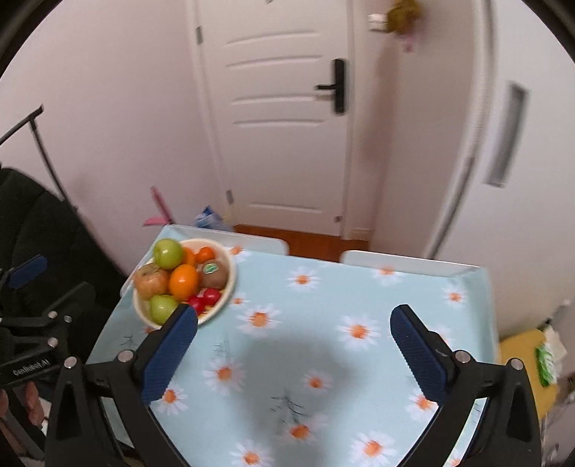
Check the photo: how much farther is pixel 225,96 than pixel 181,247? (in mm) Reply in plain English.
In this image, pixel 225,96 is behind pixel 181,247 by roughly 691 millimetres.
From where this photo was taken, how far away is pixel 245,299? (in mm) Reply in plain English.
Measured from the camera, pixel 245,299 is 367 millimetres away.
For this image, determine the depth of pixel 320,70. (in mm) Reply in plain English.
Seen from the camera, pixel 320,70 lies at a depth of 860 millimetres.
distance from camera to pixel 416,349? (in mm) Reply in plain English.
The estimated depth of pixel 416,349 from the camera is 77 millimetres.
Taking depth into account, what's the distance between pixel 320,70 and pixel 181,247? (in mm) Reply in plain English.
The straight-line distance between pixel 320,70 and pixel 181,247 is 983 millimetres.
